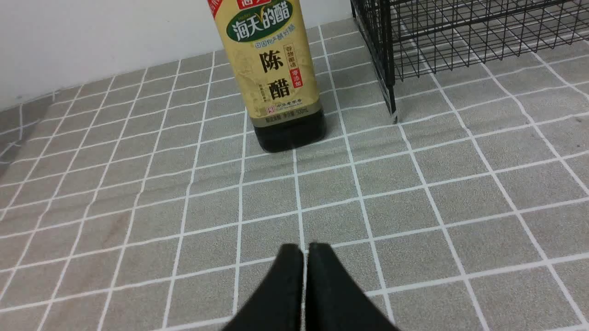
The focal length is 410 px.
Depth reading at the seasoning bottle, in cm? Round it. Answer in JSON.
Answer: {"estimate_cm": 33}
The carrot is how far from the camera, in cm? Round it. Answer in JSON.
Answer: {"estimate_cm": null}
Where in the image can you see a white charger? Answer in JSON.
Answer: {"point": null}
